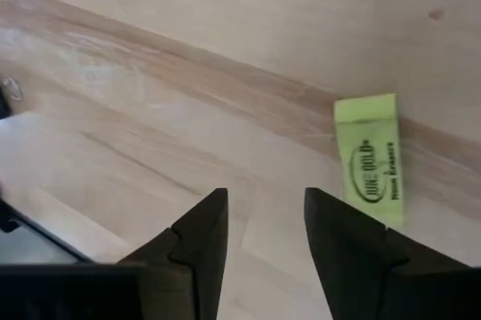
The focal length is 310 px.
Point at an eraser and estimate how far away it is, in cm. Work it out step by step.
Position in the image: (369, 157)
Edges: (342, 165), (400, 160)
Size in the image = √((400 - 342)² + (165 - 160)²) = 58 px
Actual size ≈ 2.0 cm
Distance = focal length · actual size / size in the image = 310 · 2.0 / 58 = 10.7 cm
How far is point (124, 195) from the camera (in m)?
0.20
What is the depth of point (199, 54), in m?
0.13
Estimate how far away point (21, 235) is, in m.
0.29
